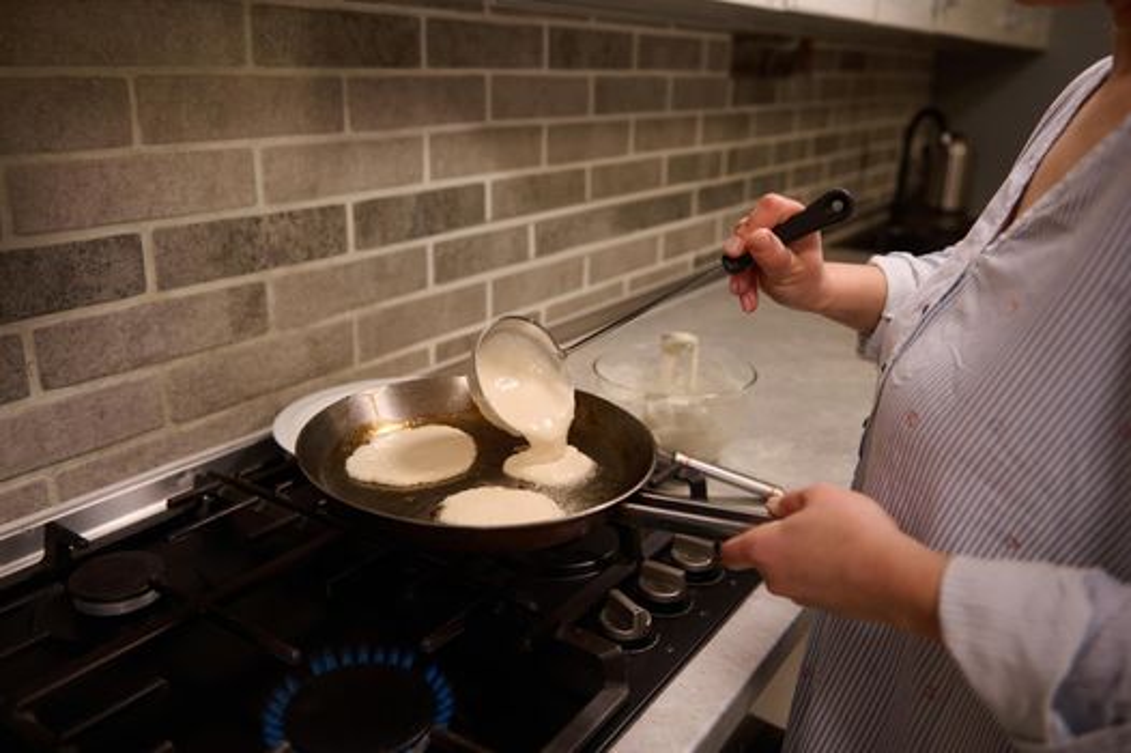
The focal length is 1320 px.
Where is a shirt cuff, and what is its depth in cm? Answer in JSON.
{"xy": [1015, 637], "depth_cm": 73.2}
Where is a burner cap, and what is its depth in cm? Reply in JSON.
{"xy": [115, 584], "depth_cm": 91.4}
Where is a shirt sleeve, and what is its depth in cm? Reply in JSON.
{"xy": [897, 293], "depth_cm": 105.7}
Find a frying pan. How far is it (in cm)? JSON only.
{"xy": [493, 446], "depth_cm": 107.8}
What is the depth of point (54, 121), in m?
0.918
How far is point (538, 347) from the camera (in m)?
1.086
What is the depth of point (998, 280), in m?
0.846
